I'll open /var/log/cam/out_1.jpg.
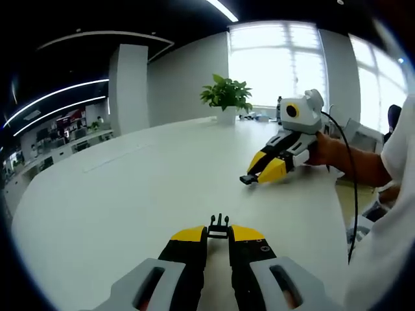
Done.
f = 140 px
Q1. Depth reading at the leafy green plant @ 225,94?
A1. 0.811 m.

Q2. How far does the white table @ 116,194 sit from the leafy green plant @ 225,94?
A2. 0.832 m.

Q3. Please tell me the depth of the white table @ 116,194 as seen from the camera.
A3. 0.196 m.

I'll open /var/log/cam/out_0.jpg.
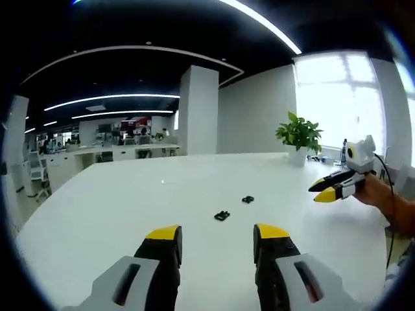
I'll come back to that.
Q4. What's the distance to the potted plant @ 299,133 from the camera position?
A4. 0.769 m.

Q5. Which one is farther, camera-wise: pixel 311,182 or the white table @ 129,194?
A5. Pixel 311,182.

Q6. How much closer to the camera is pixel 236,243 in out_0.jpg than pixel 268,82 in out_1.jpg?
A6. 1.698 m.

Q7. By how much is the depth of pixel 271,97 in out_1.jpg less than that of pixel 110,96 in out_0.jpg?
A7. 1.258 m.

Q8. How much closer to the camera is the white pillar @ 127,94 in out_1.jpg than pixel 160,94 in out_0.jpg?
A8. 2.029 m.

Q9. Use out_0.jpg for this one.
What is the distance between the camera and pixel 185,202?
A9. 0.308 m.

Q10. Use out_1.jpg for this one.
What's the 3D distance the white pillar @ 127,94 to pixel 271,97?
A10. 2.549 m.

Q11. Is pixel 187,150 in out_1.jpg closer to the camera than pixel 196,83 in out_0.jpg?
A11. Yes.

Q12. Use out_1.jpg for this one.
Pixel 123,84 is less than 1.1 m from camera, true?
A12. No.

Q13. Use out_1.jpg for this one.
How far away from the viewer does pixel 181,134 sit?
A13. 0.646 m.

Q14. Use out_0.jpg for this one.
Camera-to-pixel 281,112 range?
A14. 2.229 m.

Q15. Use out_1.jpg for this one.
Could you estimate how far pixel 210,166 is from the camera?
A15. 0.294 m.

